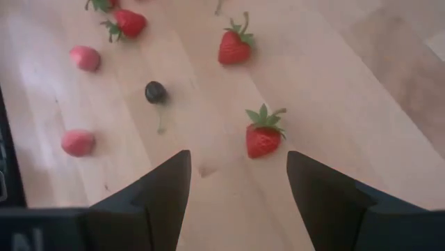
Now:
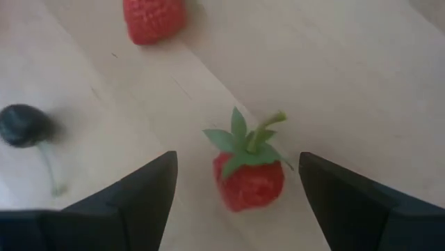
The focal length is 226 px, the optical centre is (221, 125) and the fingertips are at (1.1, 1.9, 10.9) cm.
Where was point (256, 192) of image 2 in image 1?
[263, 141]
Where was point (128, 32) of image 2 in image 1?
[218, 57]
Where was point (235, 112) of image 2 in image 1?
[263, 105]
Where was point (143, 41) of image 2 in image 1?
[225, 62]
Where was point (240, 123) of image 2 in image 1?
[264, 111]
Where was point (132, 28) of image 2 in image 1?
[221, 56]
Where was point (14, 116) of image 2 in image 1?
[153, 87]
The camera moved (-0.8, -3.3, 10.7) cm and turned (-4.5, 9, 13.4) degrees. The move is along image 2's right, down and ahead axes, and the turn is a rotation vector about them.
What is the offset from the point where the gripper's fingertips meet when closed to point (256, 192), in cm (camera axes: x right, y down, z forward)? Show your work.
Match in image 1: (263, 141)
Lens distortion: small
Without the rotation = (263, 141) rotated by (4.5, -9, -13.4) degrees = (228, 117)
Disparity in y = 117 - 192 = -75 px
Pixels from centre = 117 - 125 = -8 px
Depth = (focal length * move down - pixels from centre * move ahead) / disparity = (226 * (-3.3) - (-8) * 10.7) / (-75) = (-745.8 - (-85.6)) / (-75) = -660.2 / (-75) = 8.8 cm
Right of the camera = (x - centre x) * depth / focal length = (256 - 221) * 8.8 / 226 = 1.4 cm
Down from the camera = (y - centre y) * depth / focal length = (192 - 125) * 8.8 / 226 = 2.6 cm
Offset = (right, down, depth) - fingertips = (1.4, 2.6, 8.8) - (1.1, 1.9, 10.9) = (0.3, 0.7, -2.1) cm
Would closing now pinch that exact spot? yes
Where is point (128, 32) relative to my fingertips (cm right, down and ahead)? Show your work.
Match in image 1: (218, 57)
Lens distortion: small
Without the rotation = (218, 57) rotated by (4.5, -9, -13.4) degrees = (163, 43)
Disparity in x = 163 - 128 = 35 px
Pixels from centre = 163 - 221 = -58 px
Depth = (focal length * move right - pixels from centre * move ahead) / disparity = (226 * (-0.8) - (-58) * 10.7) / 35 = (-180.8 - (-620.6)) / 35 = 439.8 / 35 = 12.6 cm
Right of the camera = (x - centre x) * depth / focal length = (128 - 221) * 12.6 / 226 = -5.2 cm
Down from the camera = (y - centre y) * depth / focal length = (32 - 125) * 12.6 / 226 = -5.2 cm
Offset = (right, down, depth) - fingertips = (-5.2, -5.2, 12.6) - (1.1, 1.9, 10.9) = (-6.3, -7.1, 1.7) cm
Would closing now pinch that exact spot? no
